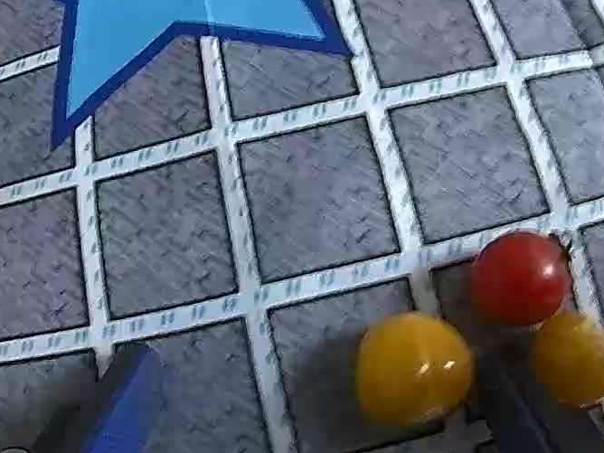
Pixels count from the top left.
Question: In the real world, how wide is the yellow tomato @ (x=412, y=370)?
A. 13mm B. 24mm
Answer: B. 24mm

Question: Which is farther away in this picture, the red tomato @ (x=521, y=279) or the grey grid tablecloth @ (x=494, y=58)?
A. the grey grid tablecloth B. the red tomato
Answer: A. the grey grid tablecloth

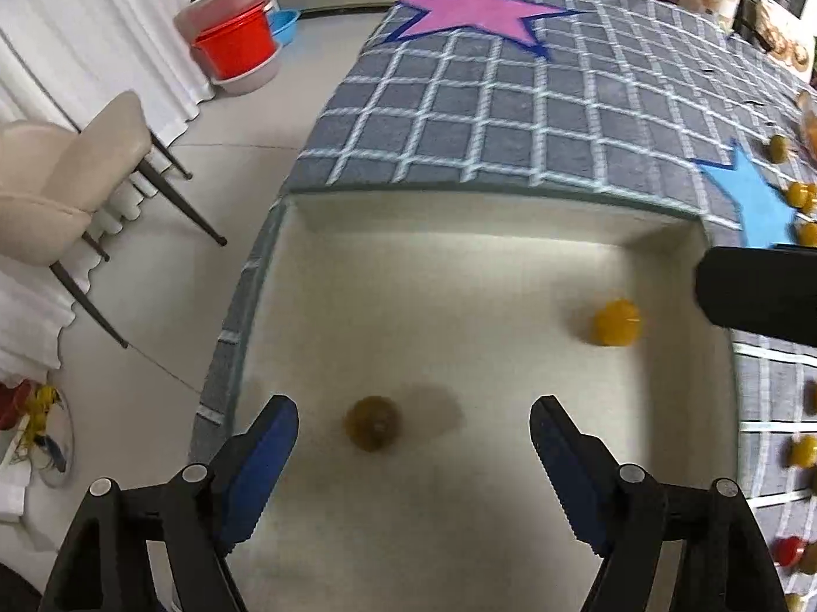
Question: In the real world, how wide is the olive-brown fruit @ (x=374, y=422)? [mm] A rough figure will do.
Answer: 22mm.

Question: Which is farther away in this picture, the olive-brown fruit @ (x=374, y=422) or the cream tray @ (x=467, y=231)?
A. the cream tray B. the olive-brown fruit
Answer: A. the cream tray

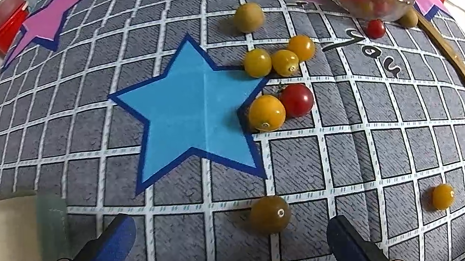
Question: In the real world, how wide is the olive-brown tomato @ (x=269, y=214)?
A. 13mm B. 45mm C. 25mm D. 7mm
Answer: C. 25mm

Question: Which is farther away in this picture, the olive-brown tomato @ (x=269, y=214) or the grey checked cloth @ (x=358, y=156)?
A. the olive-brown tomato B. the grey checked cloth
Answer: B. the grey checked cloth

